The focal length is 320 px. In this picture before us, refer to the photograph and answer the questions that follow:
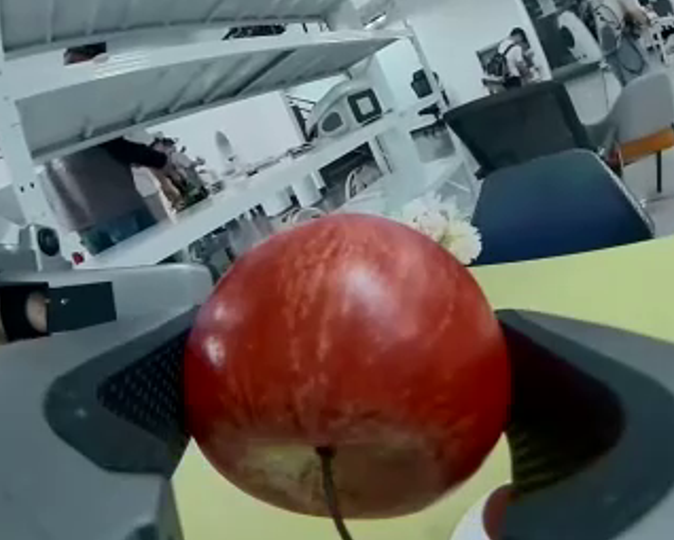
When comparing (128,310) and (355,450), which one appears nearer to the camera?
(355,450)

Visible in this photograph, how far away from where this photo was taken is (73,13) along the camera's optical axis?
68.1 centimetres

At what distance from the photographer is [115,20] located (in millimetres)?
852

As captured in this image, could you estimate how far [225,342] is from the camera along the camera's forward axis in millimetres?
71

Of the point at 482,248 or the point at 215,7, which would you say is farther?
the point at 215,7

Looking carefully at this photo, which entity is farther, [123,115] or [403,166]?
[403,166]

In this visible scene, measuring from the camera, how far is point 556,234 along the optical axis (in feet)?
2.11

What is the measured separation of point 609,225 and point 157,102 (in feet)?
4.69

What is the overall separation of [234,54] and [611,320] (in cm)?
103.0

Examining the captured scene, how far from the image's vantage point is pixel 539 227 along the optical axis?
668 mm

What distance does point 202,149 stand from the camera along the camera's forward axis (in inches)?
187.23

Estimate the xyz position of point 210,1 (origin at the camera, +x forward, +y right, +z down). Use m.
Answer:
(1.022, -0.592, -1.142)

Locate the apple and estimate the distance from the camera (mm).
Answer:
(348, 363), 65 mm

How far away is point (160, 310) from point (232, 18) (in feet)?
5.89

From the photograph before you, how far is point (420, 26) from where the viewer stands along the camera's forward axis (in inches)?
166.46

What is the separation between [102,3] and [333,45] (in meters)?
0.92

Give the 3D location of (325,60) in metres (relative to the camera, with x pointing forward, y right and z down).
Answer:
(1.382, -0.066, -1.051)

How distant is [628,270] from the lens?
36.3 cm
